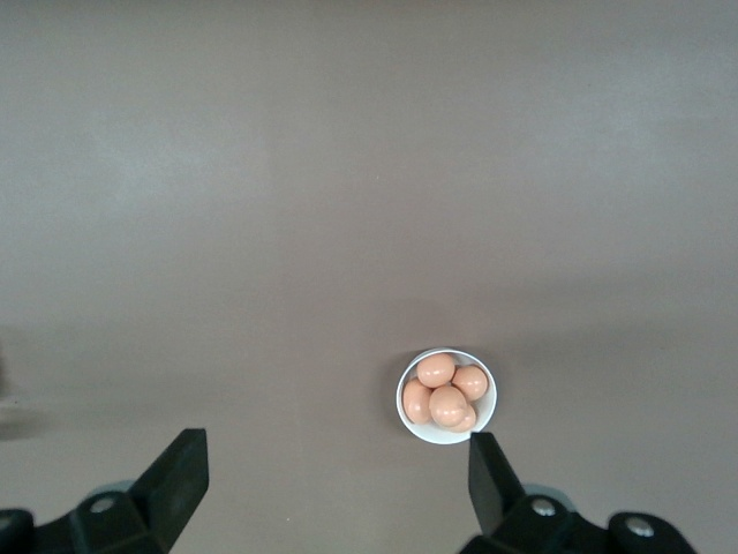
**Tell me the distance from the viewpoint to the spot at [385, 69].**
50.5cm.

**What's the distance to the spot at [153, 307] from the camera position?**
55.6cm.

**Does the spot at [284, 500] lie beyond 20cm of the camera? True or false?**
True.

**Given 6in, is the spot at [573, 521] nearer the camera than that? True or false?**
True.

